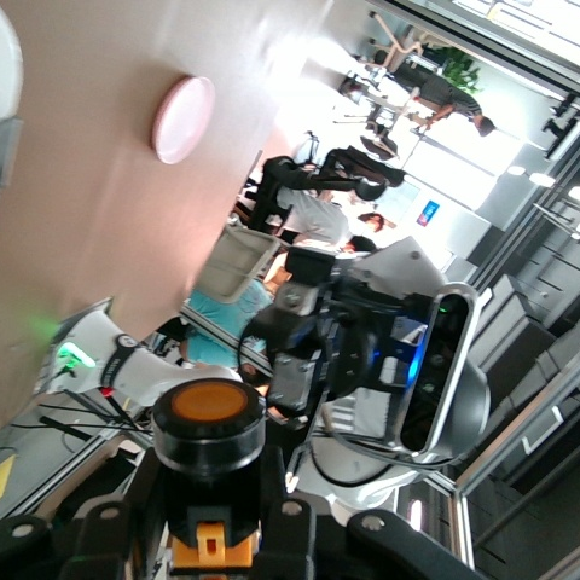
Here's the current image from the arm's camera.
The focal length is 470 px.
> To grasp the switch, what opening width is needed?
3.4 cm
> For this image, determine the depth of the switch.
13.4 cm
